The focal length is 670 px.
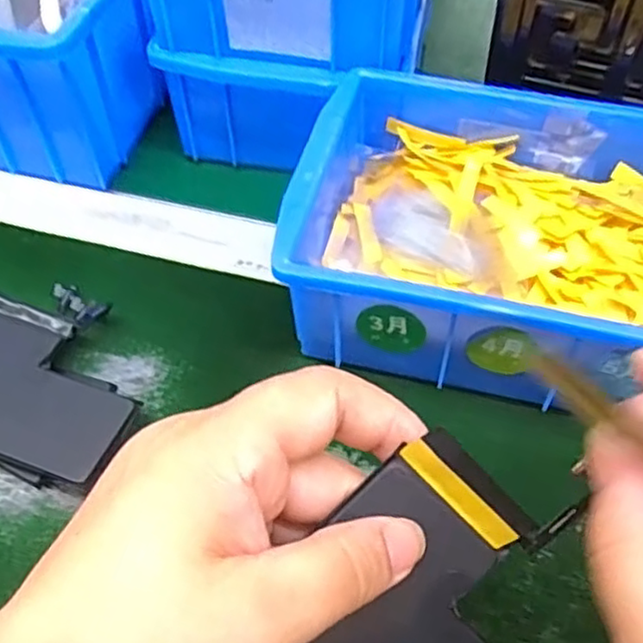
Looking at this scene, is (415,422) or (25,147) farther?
(25,147)

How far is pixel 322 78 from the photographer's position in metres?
0.355

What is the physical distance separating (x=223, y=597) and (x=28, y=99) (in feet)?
1.025

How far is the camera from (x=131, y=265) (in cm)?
35.7

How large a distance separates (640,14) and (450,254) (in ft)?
0.392

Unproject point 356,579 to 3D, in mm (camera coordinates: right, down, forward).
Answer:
(8, 59, 142)

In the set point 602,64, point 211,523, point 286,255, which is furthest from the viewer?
point 602,64

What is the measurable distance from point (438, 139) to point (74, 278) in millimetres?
197

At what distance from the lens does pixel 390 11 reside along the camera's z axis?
13.16 inches

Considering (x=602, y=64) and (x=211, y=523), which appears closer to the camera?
(x=211, y=523)

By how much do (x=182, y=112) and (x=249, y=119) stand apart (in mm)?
36

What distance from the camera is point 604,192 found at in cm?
32.8

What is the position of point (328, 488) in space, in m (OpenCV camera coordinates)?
(0.002, 0.044, 0.167)

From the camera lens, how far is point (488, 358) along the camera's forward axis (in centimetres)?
27.8

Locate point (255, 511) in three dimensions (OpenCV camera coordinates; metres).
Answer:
(-0.015, 0.043, 0.142)

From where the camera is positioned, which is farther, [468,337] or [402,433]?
[468,337]

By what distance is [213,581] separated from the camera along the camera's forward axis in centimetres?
12.6

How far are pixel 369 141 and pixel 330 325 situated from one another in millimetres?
123

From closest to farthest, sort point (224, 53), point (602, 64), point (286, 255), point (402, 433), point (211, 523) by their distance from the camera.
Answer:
point (211, 523), point (402, 433), point (286, 255), point (602, 64), point (224, 53)

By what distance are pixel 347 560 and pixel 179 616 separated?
1.59 inches

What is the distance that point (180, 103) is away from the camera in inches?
15.42

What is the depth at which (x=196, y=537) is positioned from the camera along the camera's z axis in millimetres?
129

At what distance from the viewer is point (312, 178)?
0.298 m
